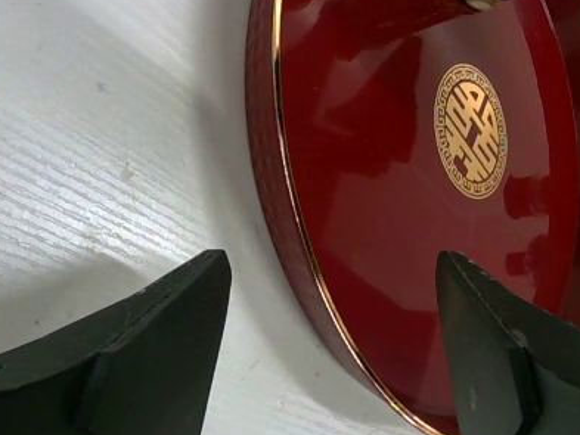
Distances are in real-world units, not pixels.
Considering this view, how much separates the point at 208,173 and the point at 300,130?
0.042 meters

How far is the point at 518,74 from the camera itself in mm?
331

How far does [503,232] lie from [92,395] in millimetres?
268

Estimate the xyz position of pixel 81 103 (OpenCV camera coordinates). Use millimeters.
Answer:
(-56, -31, 161)

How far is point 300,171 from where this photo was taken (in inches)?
8.26

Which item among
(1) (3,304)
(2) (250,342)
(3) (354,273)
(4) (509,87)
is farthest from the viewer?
(4) (509,87)

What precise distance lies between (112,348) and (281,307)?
4.65 inches

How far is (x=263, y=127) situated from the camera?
18.4 cm

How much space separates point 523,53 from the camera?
0.337 meters

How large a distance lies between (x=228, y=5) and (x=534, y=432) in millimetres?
168

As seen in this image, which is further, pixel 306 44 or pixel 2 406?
pixel 306 44

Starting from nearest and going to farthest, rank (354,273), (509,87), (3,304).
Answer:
(3,304), (354,273), (509,87)

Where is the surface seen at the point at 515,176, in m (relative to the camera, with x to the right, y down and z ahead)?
(0.130, -0.024, 0.319)

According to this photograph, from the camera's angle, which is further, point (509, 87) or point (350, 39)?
point (509, 87)

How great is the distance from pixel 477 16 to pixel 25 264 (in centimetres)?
25.5

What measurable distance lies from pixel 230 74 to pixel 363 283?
9.6cm

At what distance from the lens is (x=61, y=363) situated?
3.21 inches

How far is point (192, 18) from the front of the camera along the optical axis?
7.30 inches

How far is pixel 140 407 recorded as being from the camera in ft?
0.313

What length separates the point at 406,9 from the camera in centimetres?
25.6

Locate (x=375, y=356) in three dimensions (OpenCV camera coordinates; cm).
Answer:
(3.5, 5.5, 23.0)

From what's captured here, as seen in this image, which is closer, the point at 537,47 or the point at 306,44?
the point at 306,44

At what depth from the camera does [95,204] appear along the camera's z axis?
162mm
